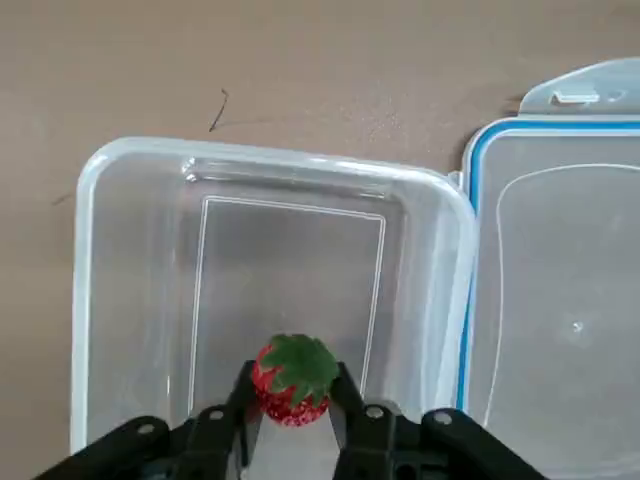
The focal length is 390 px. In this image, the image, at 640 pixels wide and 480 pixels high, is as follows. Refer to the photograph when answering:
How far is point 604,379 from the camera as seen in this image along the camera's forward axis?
0.19 metres

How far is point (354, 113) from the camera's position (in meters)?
0.18

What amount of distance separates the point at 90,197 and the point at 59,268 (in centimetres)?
8.6

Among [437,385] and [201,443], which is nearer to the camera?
[201,443]

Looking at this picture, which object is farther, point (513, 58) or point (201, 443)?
point (513, 58)

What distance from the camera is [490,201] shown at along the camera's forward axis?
18.3 cm

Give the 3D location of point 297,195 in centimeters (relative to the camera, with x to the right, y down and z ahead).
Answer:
(-1.1, -2.2, 18.5)

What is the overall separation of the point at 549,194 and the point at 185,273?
0.18 m

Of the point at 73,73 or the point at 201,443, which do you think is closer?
the point at 201,443

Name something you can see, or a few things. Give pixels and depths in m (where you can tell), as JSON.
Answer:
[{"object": "strawberry", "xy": [292, 380], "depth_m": 0.135}, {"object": "clear plastic box", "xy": [270, 160]}]

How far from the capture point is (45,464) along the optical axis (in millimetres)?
208

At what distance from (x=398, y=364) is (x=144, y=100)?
17.8cm

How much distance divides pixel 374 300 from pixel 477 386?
69 mm

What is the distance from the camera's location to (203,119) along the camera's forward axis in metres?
0.18

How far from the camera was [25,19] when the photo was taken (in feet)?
0.59

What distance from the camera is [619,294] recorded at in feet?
0.61

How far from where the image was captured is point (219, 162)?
0.18 metres

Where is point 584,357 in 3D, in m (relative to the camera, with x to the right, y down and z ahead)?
(0.132, 0.058, 0.192)
